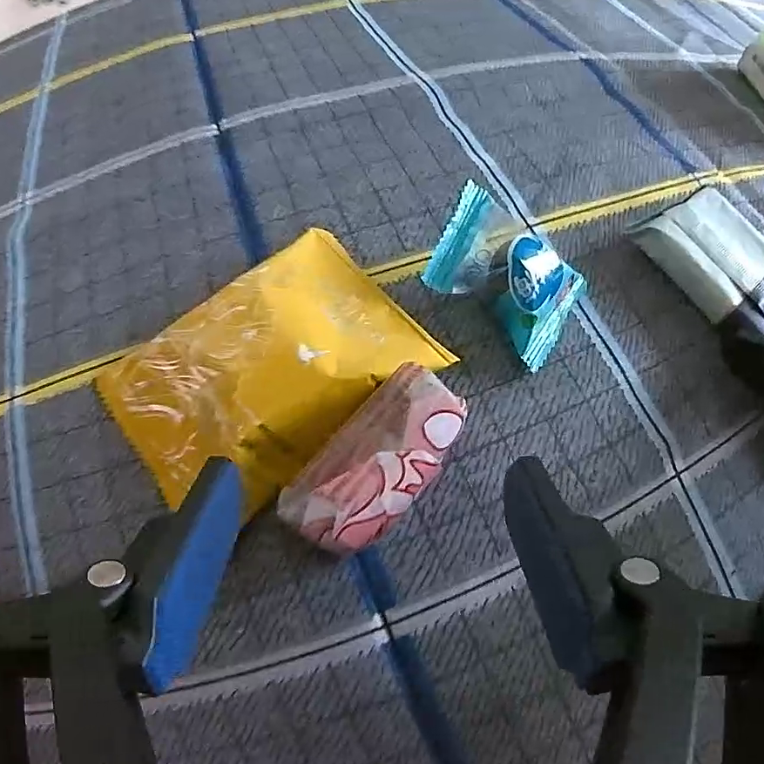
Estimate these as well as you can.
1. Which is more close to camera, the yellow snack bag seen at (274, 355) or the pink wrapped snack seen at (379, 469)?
the pink wrapped snack
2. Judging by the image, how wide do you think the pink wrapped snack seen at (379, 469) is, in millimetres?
The pink wrapped snack seen at (379, 469): about 25mm.
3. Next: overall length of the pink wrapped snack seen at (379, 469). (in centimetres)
Best guess, 5.0cm.
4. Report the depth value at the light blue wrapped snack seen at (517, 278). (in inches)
About 6.3in from the camera.
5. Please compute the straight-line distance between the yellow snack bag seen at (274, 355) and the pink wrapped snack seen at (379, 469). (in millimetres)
It's about 48mm.
